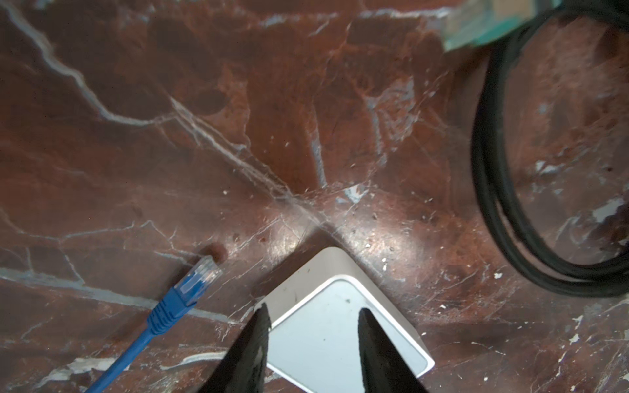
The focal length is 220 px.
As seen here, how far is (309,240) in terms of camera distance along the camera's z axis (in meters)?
0.124

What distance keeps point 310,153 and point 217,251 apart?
70 mm

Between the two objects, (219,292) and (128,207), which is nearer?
(128,207)

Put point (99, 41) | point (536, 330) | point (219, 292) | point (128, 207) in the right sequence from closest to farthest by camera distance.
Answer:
point (99, 41)
point (128, 207)
point (219, 292)
point (536, 330)

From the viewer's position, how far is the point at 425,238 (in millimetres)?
134

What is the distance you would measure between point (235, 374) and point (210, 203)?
70 millimetres

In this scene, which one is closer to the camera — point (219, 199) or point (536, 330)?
point (219, 199)

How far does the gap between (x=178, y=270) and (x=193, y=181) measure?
5.0cm

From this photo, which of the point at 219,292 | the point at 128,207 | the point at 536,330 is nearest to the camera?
the point at 128,207

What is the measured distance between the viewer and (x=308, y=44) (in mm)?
91

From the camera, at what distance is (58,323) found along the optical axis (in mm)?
122

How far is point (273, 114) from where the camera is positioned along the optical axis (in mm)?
98

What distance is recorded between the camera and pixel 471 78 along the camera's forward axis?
0.342 feet

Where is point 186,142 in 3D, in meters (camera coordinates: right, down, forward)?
(-0.057, -0.023, 0.098)

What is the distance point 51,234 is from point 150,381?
0.353 feet

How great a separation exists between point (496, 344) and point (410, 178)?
17.0 cm

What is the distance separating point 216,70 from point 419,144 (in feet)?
0.324

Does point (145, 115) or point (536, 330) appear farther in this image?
point (536, 330)

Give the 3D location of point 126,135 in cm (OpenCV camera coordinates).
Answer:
(-8.0, -2.4, 9.4)

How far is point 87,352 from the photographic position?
0.131 metres

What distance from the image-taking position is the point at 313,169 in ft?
0.360

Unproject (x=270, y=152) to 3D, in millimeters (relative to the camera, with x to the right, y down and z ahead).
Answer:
(-21, -19, 104)

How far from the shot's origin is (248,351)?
0.070 m
